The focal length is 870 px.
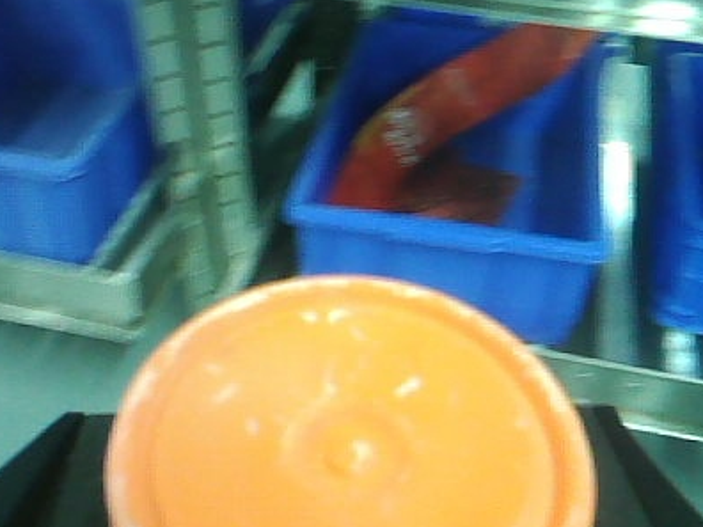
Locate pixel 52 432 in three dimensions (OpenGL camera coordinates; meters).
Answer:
(-0.036, -0.020, -0.104)

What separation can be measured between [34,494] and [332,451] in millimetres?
31

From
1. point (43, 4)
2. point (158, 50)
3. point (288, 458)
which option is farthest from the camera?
point (43, 4)

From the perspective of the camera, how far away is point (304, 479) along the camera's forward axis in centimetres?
8.7

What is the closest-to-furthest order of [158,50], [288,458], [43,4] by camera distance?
[288,458] → [158,50] → [43,4]

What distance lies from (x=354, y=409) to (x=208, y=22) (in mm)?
873

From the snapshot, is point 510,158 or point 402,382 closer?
point 402,382

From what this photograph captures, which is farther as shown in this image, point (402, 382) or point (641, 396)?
point (641, 396)

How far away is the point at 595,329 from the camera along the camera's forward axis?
3.704 ft

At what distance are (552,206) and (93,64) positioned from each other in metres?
0.671

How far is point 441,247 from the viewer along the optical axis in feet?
3.285

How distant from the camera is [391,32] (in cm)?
128.3

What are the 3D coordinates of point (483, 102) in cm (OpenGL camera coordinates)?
(17.8, 21.9, -118.2)

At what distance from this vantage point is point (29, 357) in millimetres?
1103

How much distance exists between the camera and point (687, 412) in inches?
37.77

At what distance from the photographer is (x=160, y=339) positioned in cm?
115.7

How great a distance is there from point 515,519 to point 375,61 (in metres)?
1.245

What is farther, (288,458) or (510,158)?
(510,158)

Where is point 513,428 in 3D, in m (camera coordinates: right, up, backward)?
(0.017, -0.017, -0.093)

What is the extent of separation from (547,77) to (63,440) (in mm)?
1134

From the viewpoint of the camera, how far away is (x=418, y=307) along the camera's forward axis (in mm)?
102

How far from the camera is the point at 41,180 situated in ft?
3.102

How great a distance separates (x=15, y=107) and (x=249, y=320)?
111.9 cm
